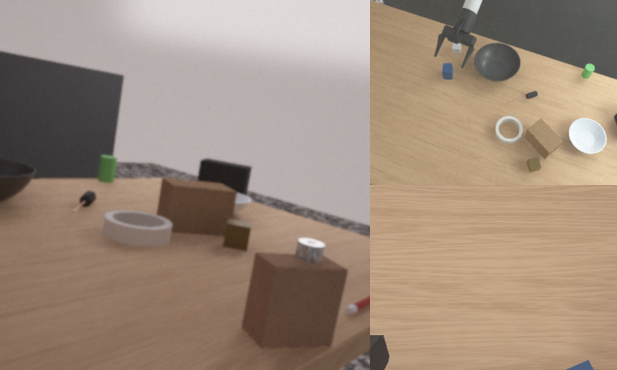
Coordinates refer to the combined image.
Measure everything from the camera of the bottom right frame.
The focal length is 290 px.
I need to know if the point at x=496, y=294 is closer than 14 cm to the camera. no
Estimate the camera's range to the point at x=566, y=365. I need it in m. ~0.193 m
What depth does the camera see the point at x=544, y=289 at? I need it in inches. ~8.9 in
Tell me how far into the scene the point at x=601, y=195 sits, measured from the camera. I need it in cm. ~28.4 cm
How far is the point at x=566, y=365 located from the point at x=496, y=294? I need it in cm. ~7.3 cm
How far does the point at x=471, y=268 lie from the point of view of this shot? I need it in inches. ~9.5 in
